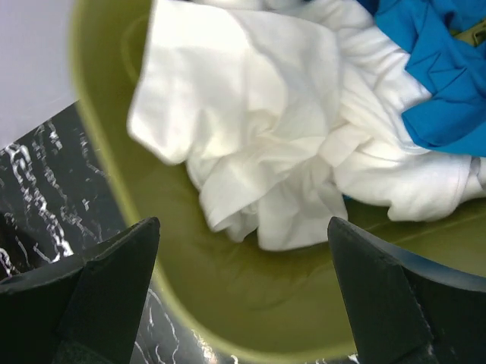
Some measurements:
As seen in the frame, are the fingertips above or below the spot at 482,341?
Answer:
above
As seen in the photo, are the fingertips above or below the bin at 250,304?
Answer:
above
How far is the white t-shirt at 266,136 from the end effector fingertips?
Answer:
roughly 0.089 m
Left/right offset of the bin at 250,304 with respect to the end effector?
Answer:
right 0.005 m
